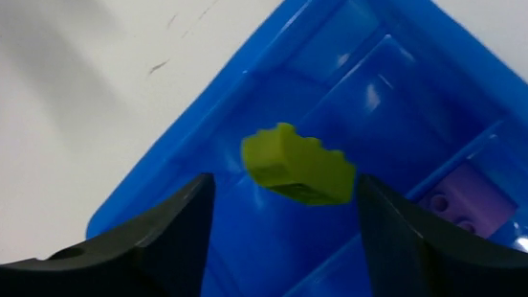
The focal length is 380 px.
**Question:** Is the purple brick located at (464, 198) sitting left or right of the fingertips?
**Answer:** right

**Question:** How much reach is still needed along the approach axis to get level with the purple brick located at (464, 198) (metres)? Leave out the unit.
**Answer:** 0.007

